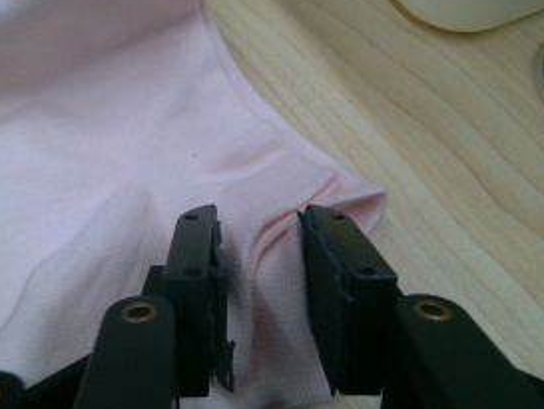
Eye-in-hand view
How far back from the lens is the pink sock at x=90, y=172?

10.2 centimetres

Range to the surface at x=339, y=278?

6.9 centimetres

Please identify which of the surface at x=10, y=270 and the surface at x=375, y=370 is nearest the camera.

the surface at x=375, y=370

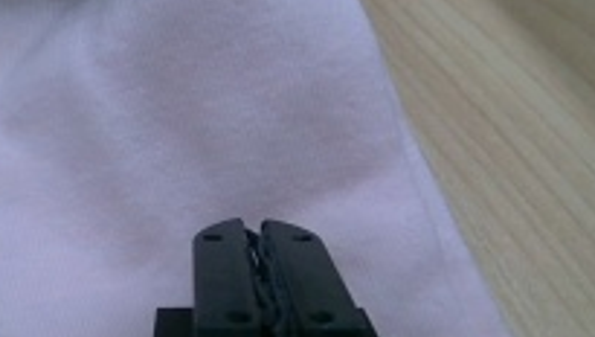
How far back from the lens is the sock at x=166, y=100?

10.0 centimetres

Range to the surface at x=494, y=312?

12.1 centimetres

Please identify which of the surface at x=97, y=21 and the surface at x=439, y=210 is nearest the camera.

the surface at x=97, y=21

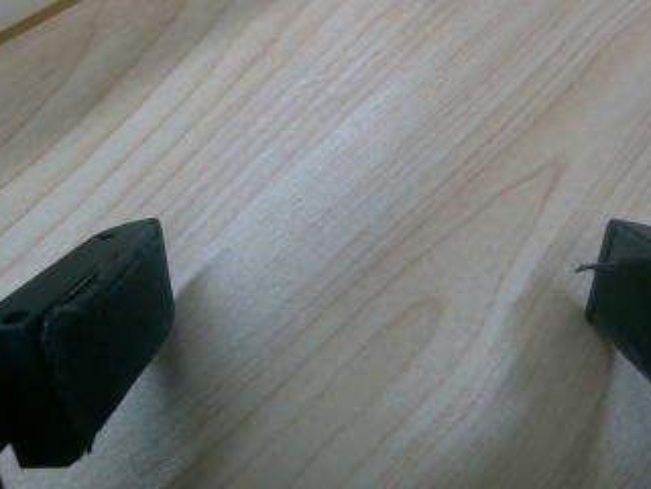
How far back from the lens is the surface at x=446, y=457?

8.4 centimetres

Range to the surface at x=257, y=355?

9.4 centimetres

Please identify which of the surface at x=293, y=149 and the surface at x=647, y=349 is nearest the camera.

the surface at x=647, y=349

